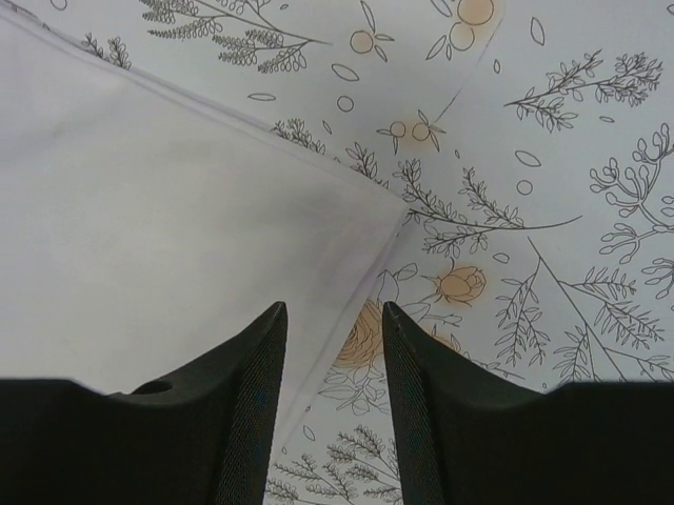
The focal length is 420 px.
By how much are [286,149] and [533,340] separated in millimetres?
137

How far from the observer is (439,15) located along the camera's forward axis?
0.150 m

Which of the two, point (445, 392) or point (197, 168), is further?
point (197, 168)

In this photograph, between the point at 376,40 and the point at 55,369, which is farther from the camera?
the point at 55,369

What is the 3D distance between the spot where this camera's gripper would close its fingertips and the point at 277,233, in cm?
4.9

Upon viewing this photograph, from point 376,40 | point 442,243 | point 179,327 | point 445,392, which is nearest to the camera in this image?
point 445,392

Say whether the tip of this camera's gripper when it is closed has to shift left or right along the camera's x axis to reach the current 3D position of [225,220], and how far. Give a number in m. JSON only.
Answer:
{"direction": "left", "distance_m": 0.047}

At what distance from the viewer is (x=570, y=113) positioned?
6.16 inches

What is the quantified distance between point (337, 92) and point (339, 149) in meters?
0.022

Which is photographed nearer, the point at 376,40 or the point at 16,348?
the point at 376,40

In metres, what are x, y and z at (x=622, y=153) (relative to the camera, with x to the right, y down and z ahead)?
(0.111, -0.041, 0.159)

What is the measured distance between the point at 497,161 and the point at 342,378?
0.119 metres

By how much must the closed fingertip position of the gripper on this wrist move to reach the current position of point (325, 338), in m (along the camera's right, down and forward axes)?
(-0.004, 0.019, 0.043)

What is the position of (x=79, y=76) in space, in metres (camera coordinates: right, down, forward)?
(-0.104, -0.073, 0.165)

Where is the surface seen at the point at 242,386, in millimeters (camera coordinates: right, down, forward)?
(-19, 26, 82)

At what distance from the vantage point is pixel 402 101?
160 mm

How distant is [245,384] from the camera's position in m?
0.084

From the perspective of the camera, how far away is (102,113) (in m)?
0.169

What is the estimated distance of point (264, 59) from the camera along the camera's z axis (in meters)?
0.158

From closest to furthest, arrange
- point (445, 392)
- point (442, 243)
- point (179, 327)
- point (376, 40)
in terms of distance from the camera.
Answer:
point (445, 392) → point (376, 40) → point (442, 243) → point (179, 327)

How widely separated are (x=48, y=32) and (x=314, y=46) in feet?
0.344

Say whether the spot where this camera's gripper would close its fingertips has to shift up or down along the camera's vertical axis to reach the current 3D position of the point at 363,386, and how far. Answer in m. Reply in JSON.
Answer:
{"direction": "down", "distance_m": 0.043}

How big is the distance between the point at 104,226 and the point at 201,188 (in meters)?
0.050

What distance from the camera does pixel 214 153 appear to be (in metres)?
0.171

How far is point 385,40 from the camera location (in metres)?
0.154

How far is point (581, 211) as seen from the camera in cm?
16.7

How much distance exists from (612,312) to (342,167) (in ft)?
0.437
